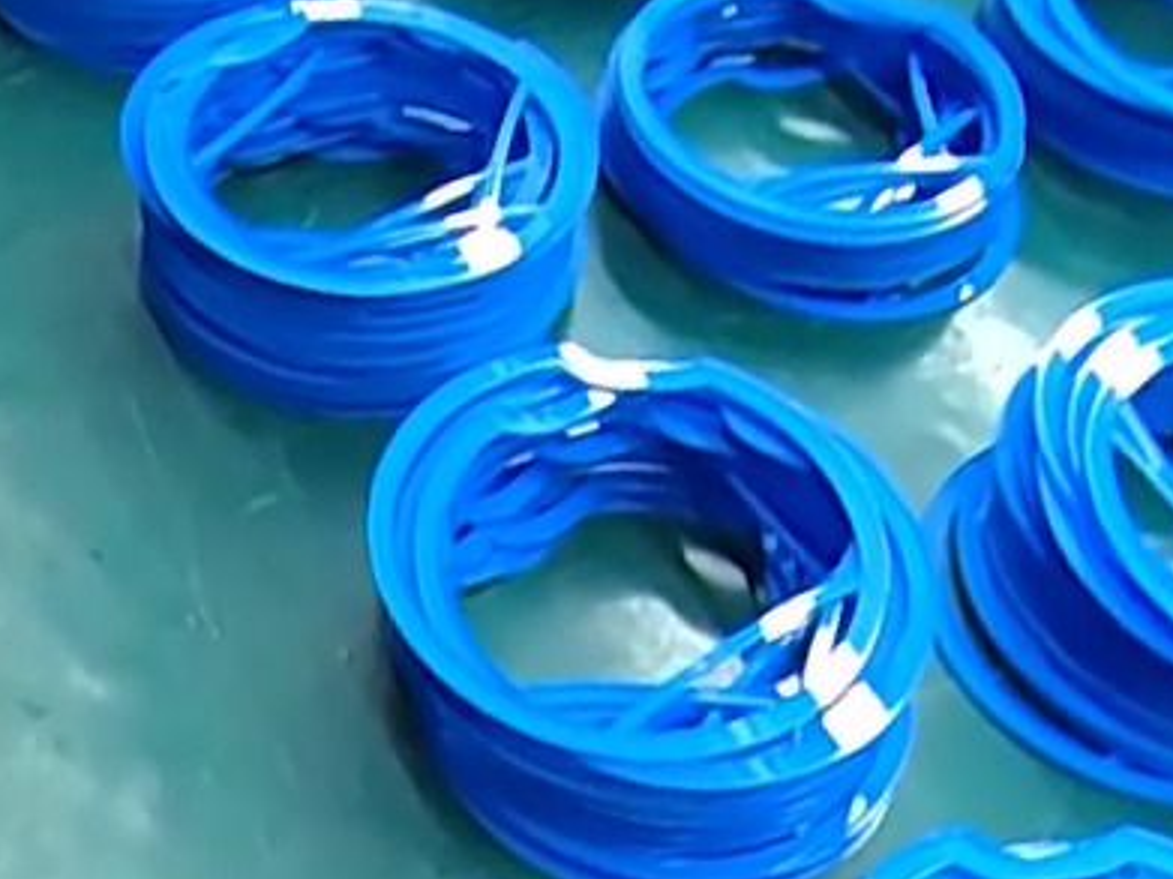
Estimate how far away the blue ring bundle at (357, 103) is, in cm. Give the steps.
Endpoints: (122, 162), (599, 162)
Real span: about 10.7 cm
Span in the image = 599 - 122 = 477 px
Focal length: about 1870 px
Distance from the camera = focal length * real span / span in the image = 1870 * 10.7 / 477 = 41.9 cm
